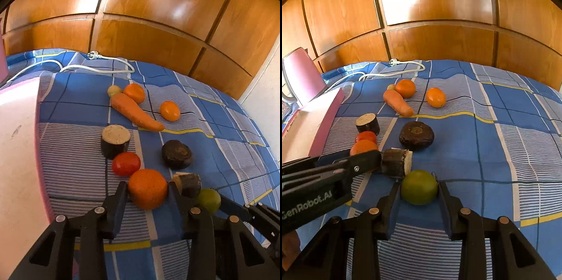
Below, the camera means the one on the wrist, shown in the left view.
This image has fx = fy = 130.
- Need depth of the small yellowish fruit at pixel (113, 90) from the camera.
- around 0.220 m
- i need the depth for the surface at (102, 120)
- around 0.191 m
- Is the camera closer to the red tomato at pixel (126, 164) than to the carrot at pixel (135, 112)? (Y/N)
- Y
- the dark beet at pixel (177, 154) vs the large orange at pixel (147, 188), which is further away
- the dark beet
- How far is the dark beet at pixel (177, 154) away from the large orange at pixel (147, 188)?
- around 0.071 m
- Which would the camera see as farther away: the surface at (223, 74) or the surface at (155, 234)?
- the surface at (223, 74)
- Work out how far the carrot at pixel (135, 112) is from the red tomato at pixel (126, 164).
- around 0.091 m
